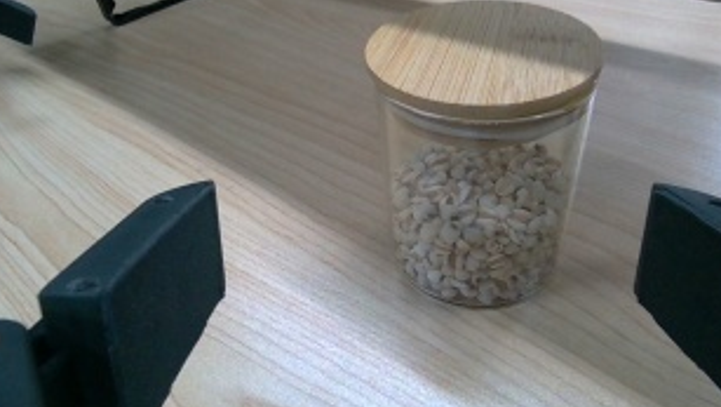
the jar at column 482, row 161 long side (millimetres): 101
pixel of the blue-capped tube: Not found
